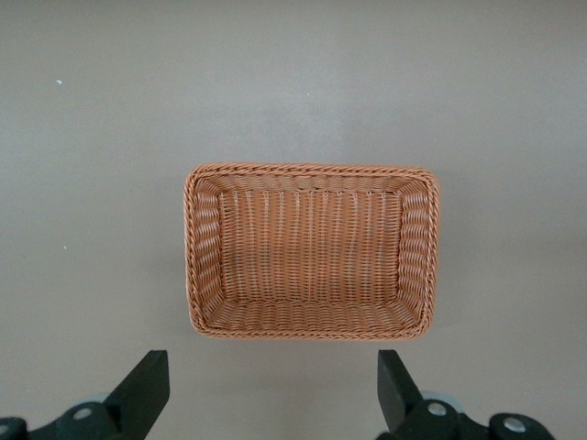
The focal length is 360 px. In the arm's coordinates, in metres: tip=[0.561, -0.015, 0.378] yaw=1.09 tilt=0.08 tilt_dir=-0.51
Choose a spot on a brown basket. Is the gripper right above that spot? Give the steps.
Brown basket: at (303, 251)
Where the gripper would land: (290, 224)
Gap right in the picture ≈ 0.020 m
Gap up in the picture ≈ -0.042 m
Picture right, in the arm's axes = (cos(yaw), sin(yaw)) = (cos(1.09), sin(1.09)) = (0.462, 0.887)
Picture up, in the arm's axes = (-sin(yaw), cos(yaw)) = (-0.887, 0.462)
Move = gap right × picture right + gap up × picture up = 0.020 × (0.462, 0.887) + (-0.042) × (-0.887, 0.462) = (0.046, -0.002) m
New position = tip + move = (0.561, -0.015) + (0.046, -0.002) = (0.607, -0.017) m
Length of the move = √(0.046² + (-0.002)²) = 0.046 m
Lined up (within 0.02 m)? 0.046 ≥ 0.02, so no
